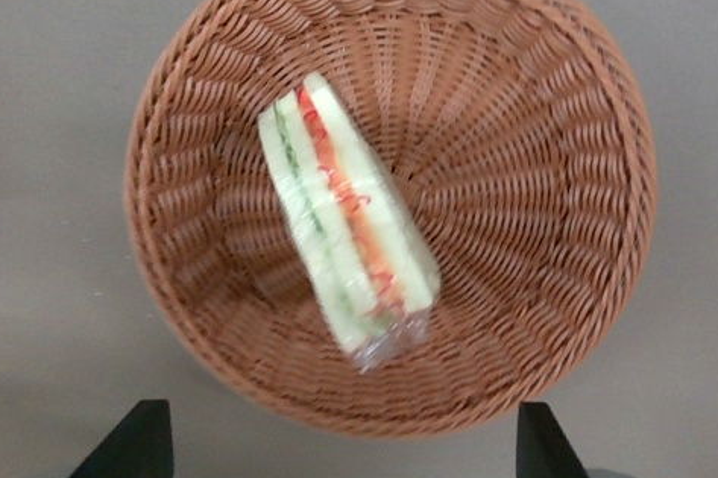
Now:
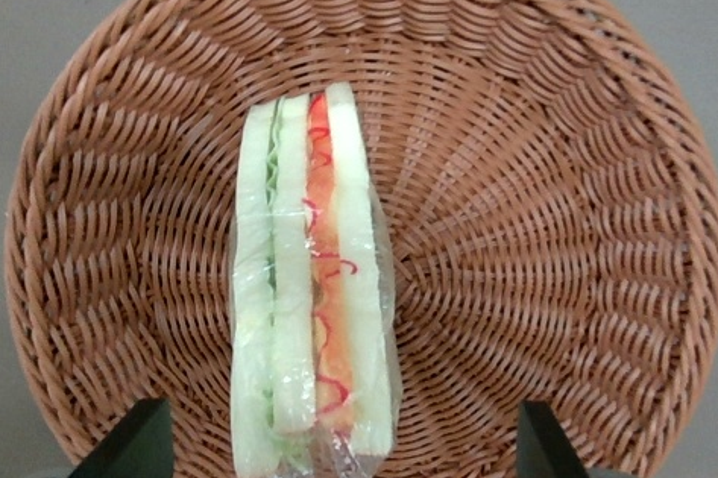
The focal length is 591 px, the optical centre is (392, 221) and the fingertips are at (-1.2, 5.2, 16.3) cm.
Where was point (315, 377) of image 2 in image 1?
[368, 275]
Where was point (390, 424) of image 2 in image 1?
[426, 286]
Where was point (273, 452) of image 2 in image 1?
[360, 330]
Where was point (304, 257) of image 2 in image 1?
[333, 204]
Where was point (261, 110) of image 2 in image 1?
[266, 114]
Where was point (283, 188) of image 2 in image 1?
[302, 164]
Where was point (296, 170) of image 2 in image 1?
[306, 148]
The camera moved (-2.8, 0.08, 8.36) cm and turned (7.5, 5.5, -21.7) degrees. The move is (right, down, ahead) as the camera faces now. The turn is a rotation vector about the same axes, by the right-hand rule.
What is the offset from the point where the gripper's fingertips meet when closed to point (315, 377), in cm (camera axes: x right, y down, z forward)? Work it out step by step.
Same point in image 1: (368, 275)
Lens distortion: small
Corrected for the turn = (368, 275) rotated by (-7.5, -5.5, 21.7) degrees = (277, 329)
Parallax in y = 329 - 377 = -48 px
Pixels from centre = 329 - 221 = 108 px
Depth = (focal length * move down - pixels from centre * move ahead) / parallax = (591 * 0.08 - 108 * 8.36) / (-48) = (47.28 - 902.88) / (-48) = -855.6 / (-48) = 17.8 cm
Right of the camera = (x - centre x) * depth / focal length = (315 - 392) * 17.8 / 591 = -2.3 cm
Down from the camera = (y - centre y) * depth / focal length = (377 - 221) * 17.8 / 591 = 4.7 cm
From the fingertips = (right, down, depth) - fingertips = (-2.3, 4.7, 17.8) - (-1.2, 5.2, 16.3) = (-1.1, -0.5, 1.5) cm
If I closed now, would that point be between the fingertips? no
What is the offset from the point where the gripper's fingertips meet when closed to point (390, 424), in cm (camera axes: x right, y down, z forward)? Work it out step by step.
Same point in image 1: (426, 286)
Lens distortion: small
Corrected for the turn = (426, 286) rotated by (-7.5, -5.5, 21.7) degrees = (329, 362)
Parallax in y = 362 - 424 = -62 px
Pixels from centre = 362 - 221 = 141 px
Depth = (focal length * move down - pixels from centre * move ahead) / parallax = (591 * 0.08 - 141 * 8.36) / (-62) = (47.28 - 1178.76) / (-62) = -1131.48 / (-62) = 18.2 cm
Right of the camera = (x - centre x) * depth / focal length = (390 - 392) * 18.2 / 591 = -0.1 cm
Down from the camera = (y - centre y) * depth / focal length = (424 - 221) * 18.2 / 591 = 6.3 cm
From the fingertips = (right, down, depth) - fingertips = (-0.1, 6.3, 18.2) - (-1.2, 5.2, 16.3) = (1.1, 1.1, 1.9) cm
If I closed now, would that point be between the fingertips? no
